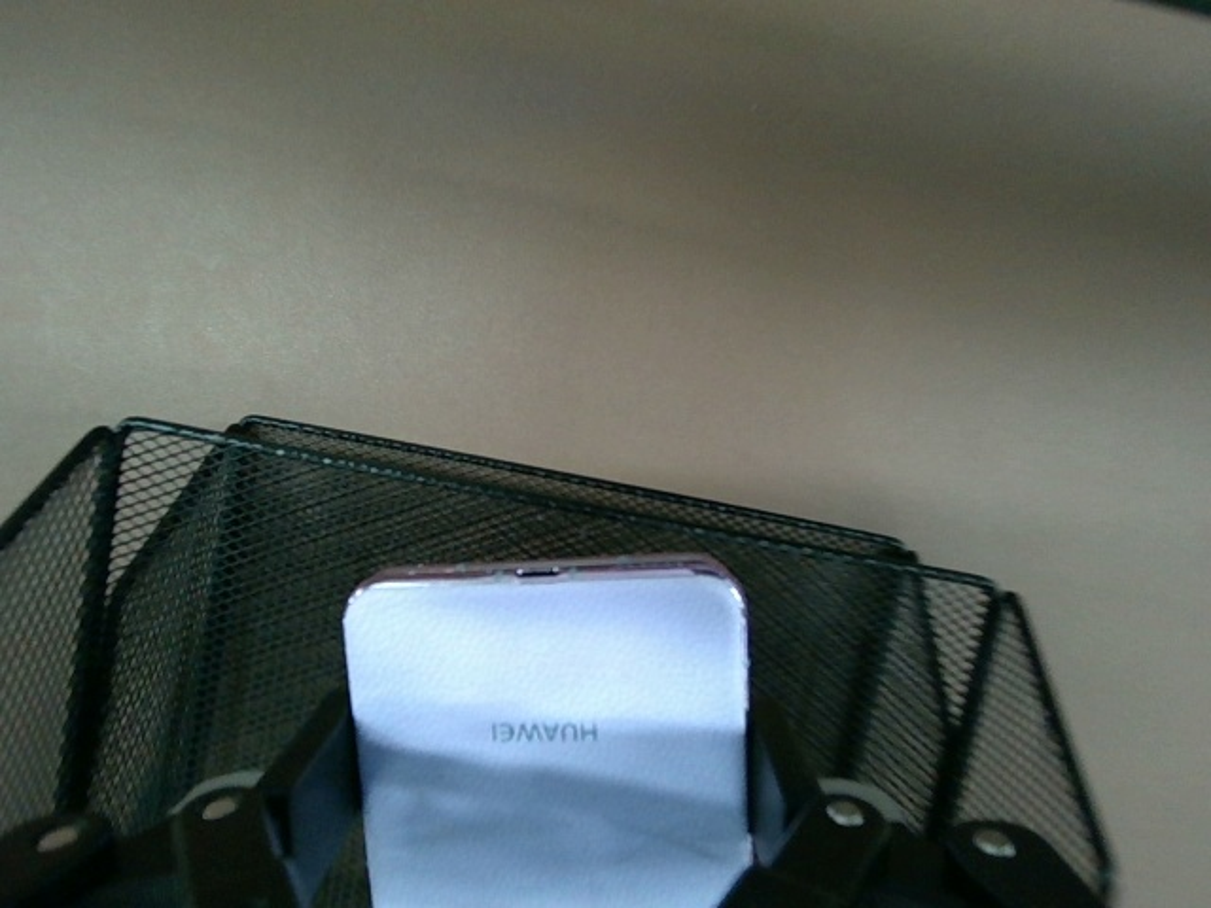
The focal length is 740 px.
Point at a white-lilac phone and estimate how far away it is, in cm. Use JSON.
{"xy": [545, 727], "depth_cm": 13.3}
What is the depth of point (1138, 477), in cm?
27.6
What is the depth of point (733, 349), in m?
0.26
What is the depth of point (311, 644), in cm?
25.8
